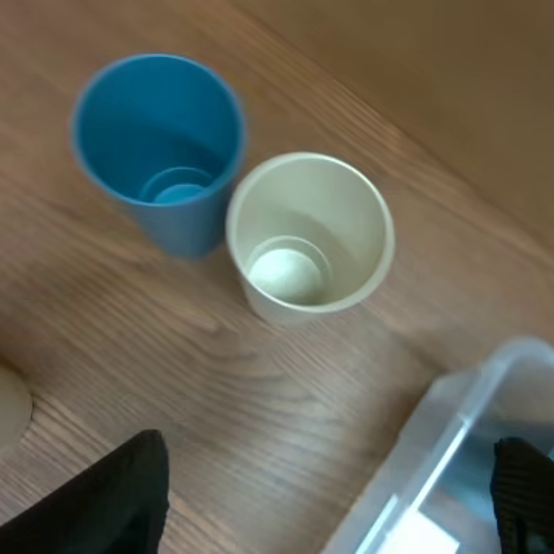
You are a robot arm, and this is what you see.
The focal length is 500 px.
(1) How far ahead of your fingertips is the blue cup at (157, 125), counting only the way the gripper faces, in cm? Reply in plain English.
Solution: The gripper's remaining advance to be level with the blue cup at (157, 125) is 27.7 cm.
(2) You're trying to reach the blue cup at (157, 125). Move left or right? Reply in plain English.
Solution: To center on the blue cup at (157, 125), the arm must translate left.
